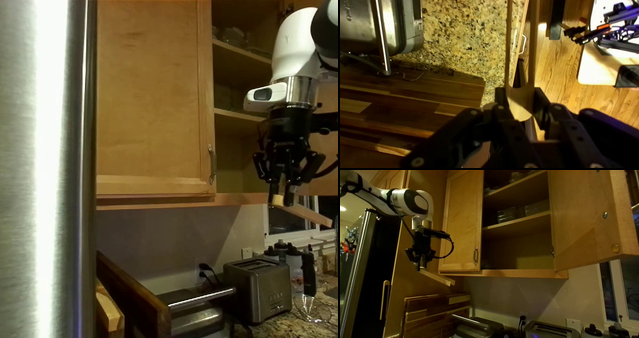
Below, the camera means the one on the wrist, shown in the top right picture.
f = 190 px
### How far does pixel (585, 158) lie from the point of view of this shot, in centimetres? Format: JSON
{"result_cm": 7.5}

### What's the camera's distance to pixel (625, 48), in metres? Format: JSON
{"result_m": 0.606}

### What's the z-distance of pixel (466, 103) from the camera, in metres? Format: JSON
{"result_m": 0.540}

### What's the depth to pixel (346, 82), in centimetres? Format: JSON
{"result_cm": 56.1}

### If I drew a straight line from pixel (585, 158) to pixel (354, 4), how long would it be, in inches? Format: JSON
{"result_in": 24.4}

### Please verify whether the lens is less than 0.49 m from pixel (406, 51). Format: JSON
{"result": false}

